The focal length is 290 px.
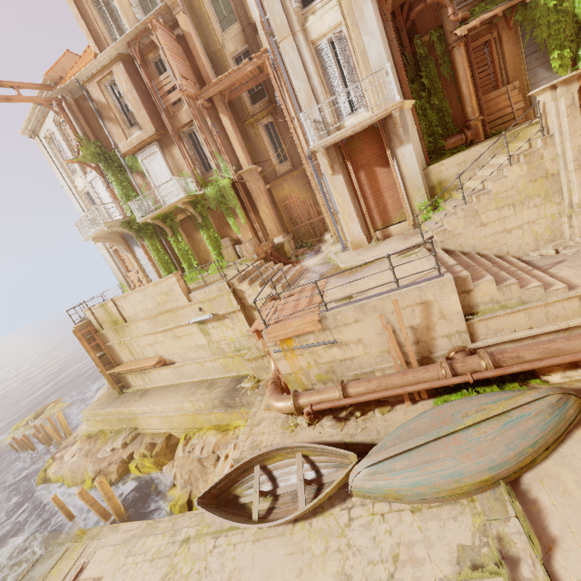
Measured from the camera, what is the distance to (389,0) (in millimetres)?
10102

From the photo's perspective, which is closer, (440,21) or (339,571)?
(339,571)

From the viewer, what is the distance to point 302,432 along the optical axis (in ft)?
29.8

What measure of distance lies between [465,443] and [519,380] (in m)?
2.88

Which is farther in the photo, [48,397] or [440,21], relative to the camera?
[48,397]

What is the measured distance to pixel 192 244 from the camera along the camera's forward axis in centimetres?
1903

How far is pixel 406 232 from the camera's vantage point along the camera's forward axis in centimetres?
1190

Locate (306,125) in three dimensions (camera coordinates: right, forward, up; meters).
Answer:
(0.58, 10.54, 5.98)

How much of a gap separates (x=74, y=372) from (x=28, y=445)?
1102 inches

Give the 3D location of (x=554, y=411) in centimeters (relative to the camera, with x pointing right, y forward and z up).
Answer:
(521, 574, -240)

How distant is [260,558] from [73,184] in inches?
969

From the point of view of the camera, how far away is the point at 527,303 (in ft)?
23.4

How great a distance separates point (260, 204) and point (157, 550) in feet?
51.3

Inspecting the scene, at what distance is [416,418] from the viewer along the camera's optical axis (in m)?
6.90

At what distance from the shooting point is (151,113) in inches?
640

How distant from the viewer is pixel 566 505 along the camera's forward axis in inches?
197

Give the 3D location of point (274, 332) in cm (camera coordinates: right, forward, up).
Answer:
(-47, 862, -125)

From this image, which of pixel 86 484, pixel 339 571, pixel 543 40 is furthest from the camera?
pixel 86 484

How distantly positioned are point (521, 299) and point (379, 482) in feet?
18.1

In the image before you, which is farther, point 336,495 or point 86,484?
point 86,484

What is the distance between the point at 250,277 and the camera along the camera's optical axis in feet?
43.1

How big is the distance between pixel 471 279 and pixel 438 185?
5668mm

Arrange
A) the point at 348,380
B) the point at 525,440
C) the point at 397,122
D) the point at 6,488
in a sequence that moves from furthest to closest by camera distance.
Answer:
the point at 6,488 > the point at 397,122 > the point at 348,380 > the point at 525,440
